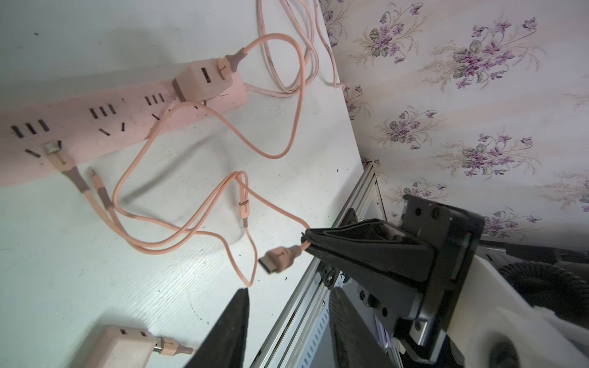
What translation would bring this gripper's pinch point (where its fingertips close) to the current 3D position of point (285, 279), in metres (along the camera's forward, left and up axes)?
(0.267, 0.009, -0.111)

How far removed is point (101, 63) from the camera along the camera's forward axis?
190mm

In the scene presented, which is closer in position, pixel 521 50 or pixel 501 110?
pixel 521 50

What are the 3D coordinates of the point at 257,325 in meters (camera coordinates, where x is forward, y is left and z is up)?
(0.313, 0.051, -0.204)

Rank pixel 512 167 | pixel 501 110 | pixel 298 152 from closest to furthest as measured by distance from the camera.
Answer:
1. pixel 298 152
2. pixel 501 110
3. pixel 512 167

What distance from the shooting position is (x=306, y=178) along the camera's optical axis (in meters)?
0.424

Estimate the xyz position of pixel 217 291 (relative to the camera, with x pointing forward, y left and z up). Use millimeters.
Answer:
(267, 94, -133)

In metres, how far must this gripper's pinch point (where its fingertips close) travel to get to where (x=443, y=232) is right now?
0.105

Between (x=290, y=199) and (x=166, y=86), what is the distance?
9.72 inches

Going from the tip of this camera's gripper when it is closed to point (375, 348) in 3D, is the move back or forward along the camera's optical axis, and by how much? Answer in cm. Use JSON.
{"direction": "back", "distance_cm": 3.3}

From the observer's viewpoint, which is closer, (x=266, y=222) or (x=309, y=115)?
(x=266, y=222)

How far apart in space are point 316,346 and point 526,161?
637 mm

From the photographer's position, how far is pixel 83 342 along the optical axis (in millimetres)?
174

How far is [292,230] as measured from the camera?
38.2cm

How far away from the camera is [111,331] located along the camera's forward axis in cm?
17.8

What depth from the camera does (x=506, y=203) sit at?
567 mm

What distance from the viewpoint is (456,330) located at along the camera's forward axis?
0.128m

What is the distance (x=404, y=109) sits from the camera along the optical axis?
58.1 cm

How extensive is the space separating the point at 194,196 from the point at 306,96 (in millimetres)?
299

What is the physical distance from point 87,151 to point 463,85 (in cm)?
68.7

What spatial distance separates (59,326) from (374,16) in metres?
0.721

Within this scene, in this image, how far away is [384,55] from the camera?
544 millimetres

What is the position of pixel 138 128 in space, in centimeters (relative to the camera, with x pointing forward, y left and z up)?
(18.6, 13.8, 4.5)

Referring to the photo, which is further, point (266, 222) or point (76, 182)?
point (266, 222)

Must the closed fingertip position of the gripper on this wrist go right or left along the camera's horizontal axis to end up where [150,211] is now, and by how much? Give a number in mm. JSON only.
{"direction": "left", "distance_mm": 146}

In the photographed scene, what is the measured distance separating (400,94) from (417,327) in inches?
22.55

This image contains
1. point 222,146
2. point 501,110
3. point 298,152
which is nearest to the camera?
point 222,146
